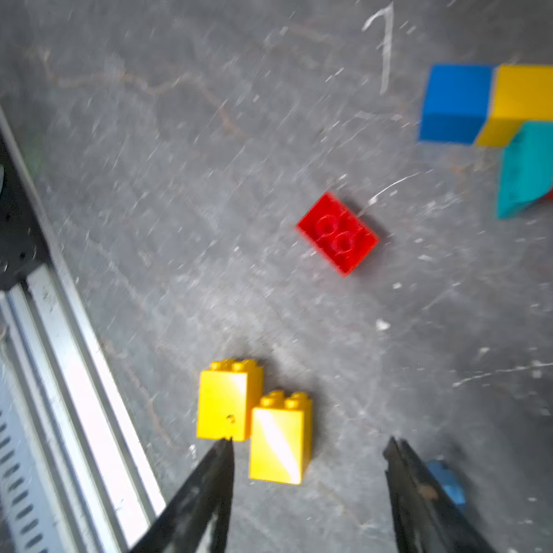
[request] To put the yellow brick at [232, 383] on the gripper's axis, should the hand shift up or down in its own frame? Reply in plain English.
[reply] You'd move down.
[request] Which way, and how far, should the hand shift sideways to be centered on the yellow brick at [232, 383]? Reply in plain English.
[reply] It's 54 millimetres to the left.
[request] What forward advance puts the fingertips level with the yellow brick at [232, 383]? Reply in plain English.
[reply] Approximately 85 millimetres.
